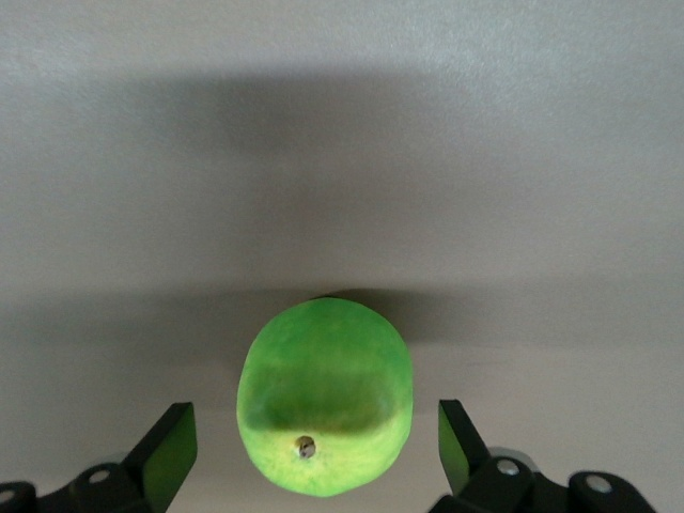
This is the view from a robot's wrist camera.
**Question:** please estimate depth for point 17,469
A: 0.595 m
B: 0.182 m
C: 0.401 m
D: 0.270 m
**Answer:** D

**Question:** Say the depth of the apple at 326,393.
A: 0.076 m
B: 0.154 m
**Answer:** B

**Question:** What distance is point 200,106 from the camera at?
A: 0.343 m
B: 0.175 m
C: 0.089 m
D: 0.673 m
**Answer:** B

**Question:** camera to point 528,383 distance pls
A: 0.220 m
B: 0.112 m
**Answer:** A

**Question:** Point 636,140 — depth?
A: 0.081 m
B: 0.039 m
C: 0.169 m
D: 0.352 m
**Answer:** C

